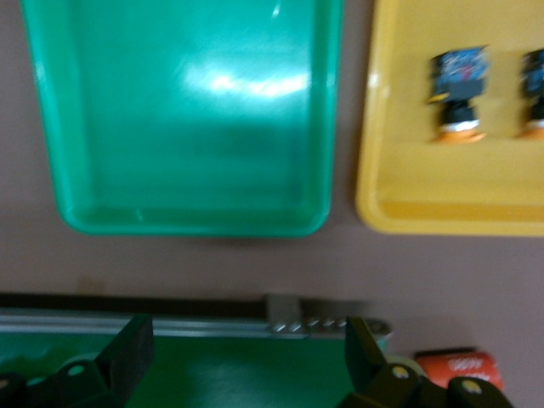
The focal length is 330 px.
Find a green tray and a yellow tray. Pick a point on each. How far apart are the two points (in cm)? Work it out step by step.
Green tray: pixel (183, 127), depth ≈ 30.7 cm
Yellow tray: pixel (442, 188), depth ≈ 33.4 cm
Gap in the image plane ≈ 26.3 cm
Depth gap = 33.4 − 30.7 = 2.7 cm
Total distance = √(gap in the image plane² + depth gap²) = √(26.3² + 2.7²) = 26.4 cm
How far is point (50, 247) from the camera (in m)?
0.338
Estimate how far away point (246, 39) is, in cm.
28.7
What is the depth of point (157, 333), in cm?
29.5
